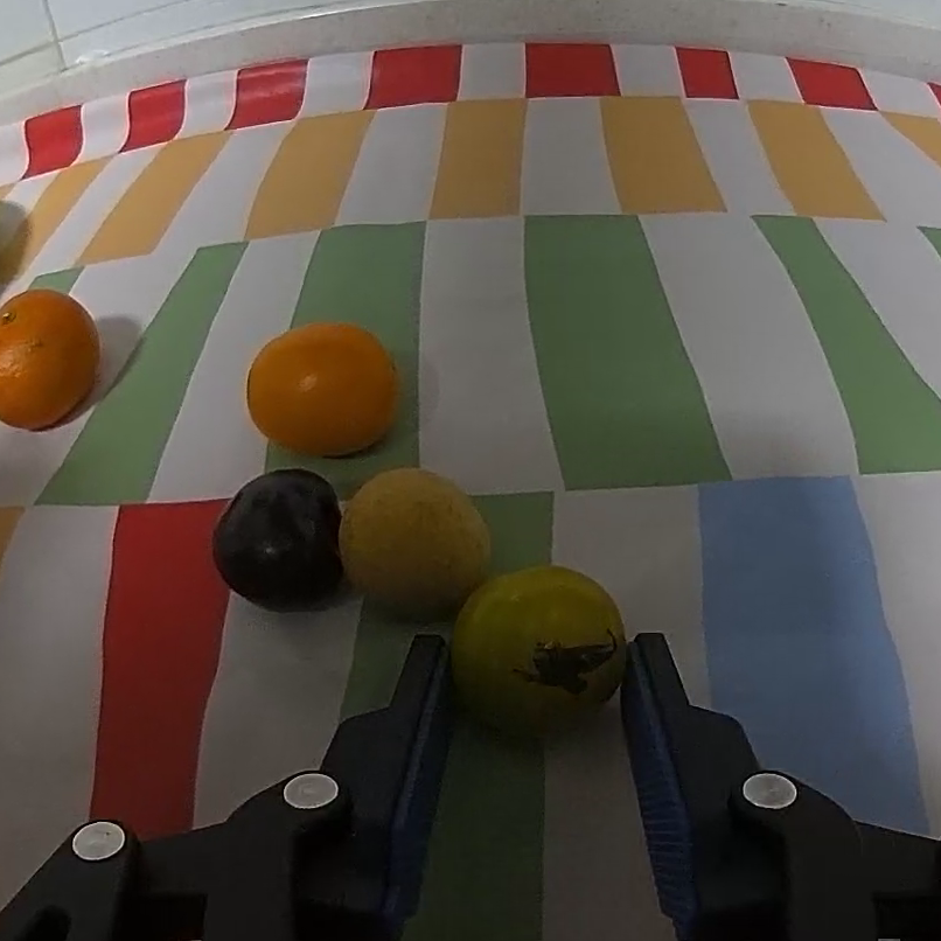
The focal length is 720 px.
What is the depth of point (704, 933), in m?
0.06
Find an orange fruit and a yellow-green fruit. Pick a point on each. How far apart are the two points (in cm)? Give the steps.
Orange fruit: at (36, 351), depth ≈ 15.8 cm
Yellow-green fruit: at (412, 536), depth ≈ 12.7 cm
Offset in the image plane ≈ 12.0 cm
Depth offset = 15.8 − 12.7 = 3.1 cm
Total distance = √(offset in the image plane² + depth offset²) = √(12.0² + 3.1²) = 12.4 cm
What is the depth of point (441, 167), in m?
0.26
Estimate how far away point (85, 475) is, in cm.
16.3
